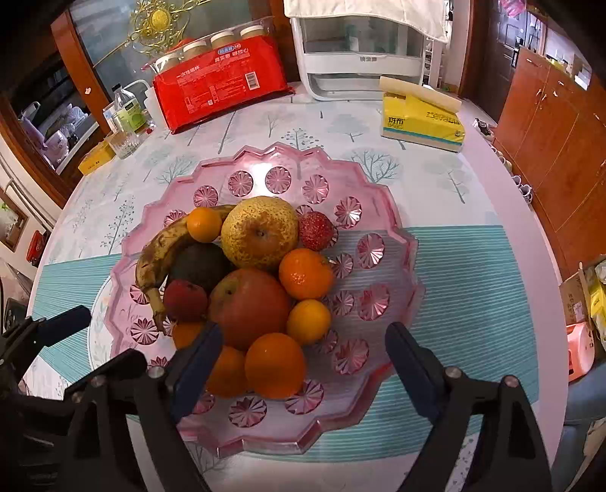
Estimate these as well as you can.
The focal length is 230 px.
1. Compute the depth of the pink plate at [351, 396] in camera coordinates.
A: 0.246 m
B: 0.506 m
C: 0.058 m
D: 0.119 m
D
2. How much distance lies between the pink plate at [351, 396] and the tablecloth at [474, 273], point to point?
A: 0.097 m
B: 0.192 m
B
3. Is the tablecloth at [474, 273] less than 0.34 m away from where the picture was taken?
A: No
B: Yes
B
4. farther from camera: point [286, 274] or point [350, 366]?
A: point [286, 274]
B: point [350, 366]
A
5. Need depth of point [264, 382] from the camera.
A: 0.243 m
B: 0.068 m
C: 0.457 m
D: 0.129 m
D
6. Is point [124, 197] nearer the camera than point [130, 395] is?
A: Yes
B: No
B
